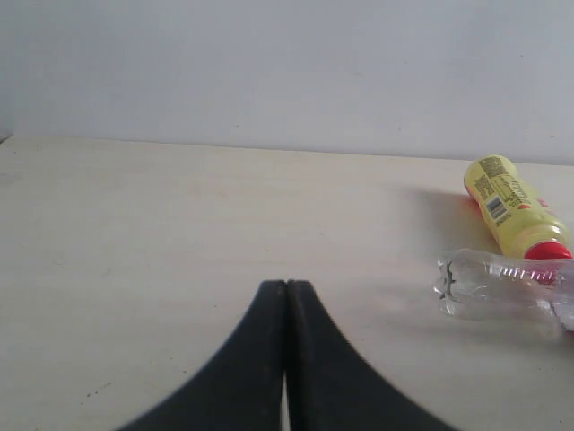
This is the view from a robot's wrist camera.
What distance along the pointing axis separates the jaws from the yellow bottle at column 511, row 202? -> Still 35.4 cm.
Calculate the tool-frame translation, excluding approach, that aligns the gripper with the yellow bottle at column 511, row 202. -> Go 24.7 cm right and 10.7 cm down.
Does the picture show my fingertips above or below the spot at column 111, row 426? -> The fingertips appear above the spot at column 111, row 426 in the picture.
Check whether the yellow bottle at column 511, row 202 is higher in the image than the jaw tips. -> Yes.
